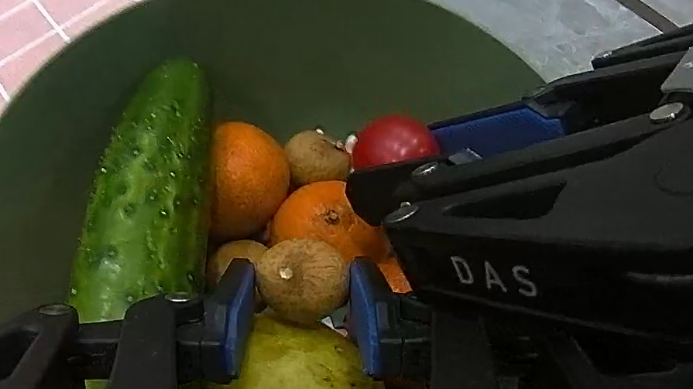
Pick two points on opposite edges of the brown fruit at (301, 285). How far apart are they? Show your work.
Real span: about 2.4 cm
Edges: (300, 324), (303, 238)
Apparent span = sqrt((303 - 300)^2 + (324 - 238)^2) = 86 px
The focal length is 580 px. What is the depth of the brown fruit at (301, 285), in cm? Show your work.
Distance from the camera = focal length * real span / apparent span = 580 * 2.4 / 86 = 16.2 cm
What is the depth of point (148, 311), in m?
0.10
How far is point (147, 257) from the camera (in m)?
0.14
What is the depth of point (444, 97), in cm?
22.1
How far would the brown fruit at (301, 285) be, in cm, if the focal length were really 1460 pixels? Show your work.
Distance from the camera = focal length * real span / apparent span = 1460 * 2.4 / 86 = 40.7 cm
